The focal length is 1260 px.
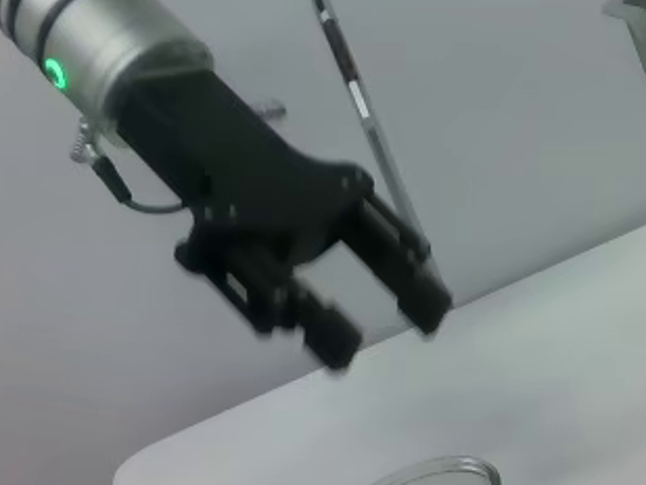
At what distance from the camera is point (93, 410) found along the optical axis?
0.879 metres

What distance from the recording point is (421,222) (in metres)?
0.857

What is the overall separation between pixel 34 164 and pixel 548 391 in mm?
362

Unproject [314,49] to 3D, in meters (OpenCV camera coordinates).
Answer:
(-0.006, -0.126, 0.818)

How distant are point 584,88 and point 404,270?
0.357 metres

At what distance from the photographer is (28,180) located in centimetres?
83.1

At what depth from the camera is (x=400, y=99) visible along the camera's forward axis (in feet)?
2.733

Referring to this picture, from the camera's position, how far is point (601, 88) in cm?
84.3

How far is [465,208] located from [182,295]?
7.80 inches

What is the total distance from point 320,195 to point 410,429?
0.239m

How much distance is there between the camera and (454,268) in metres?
0.867

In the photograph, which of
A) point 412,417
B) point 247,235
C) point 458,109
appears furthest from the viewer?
point 458,109

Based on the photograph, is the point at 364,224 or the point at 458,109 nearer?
the point at 364,224

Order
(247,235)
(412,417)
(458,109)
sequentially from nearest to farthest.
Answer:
(247,235) → (412,417) → (458,109)

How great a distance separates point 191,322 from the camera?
2.839ft

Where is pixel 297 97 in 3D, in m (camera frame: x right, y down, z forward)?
(-0.017, -0.095, 0.827)

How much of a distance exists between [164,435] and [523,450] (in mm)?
325

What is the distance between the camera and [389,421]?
73.5cm

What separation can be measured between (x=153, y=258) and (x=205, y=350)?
0.240 ft

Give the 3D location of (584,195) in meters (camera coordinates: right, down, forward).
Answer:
(0.180, -0.032, 0.862)

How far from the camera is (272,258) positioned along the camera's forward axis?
505mm

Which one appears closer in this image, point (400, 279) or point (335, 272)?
point (400, 279)
